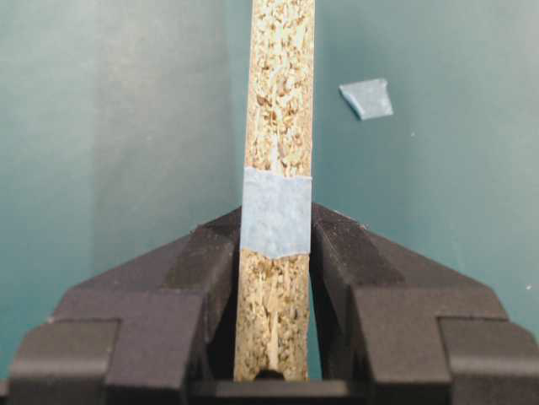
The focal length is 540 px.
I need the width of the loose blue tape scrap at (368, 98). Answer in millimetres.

17 millimetres

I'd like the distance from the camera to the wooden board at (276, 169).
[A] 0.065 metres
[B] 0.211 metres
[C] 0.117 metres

C

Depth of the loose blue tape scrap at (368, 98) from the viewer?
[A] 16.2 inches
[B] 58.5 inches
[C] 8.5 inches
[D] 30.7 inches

C

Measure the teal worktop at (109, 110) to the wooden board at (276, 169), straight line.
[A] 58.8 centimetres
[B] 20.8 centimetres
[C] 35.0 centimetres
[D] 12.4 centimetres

D

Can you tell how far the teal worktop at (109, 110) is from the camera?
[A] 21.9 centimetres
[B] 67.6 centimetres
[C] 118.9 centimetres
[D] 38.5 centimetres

A

